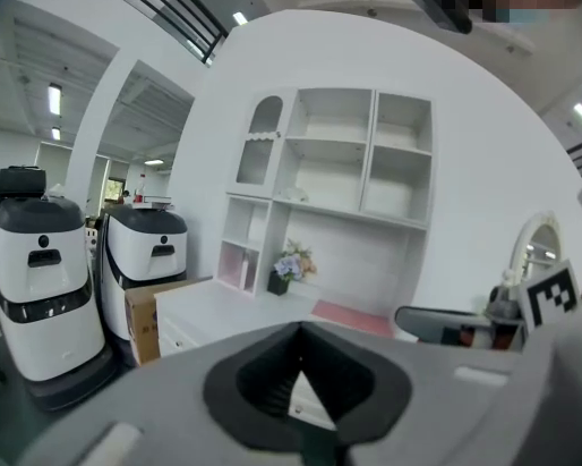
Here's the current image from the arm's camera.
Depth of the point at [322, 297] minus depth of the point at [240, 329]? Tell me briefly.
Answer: The point at [322, 297] is 15.3 in farther back.
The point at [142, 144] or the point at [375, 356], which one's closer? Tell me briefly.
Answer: The point at [375, 356] is in front.
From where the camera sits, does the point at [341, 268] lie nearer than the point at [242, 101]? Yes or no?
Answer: Yes.
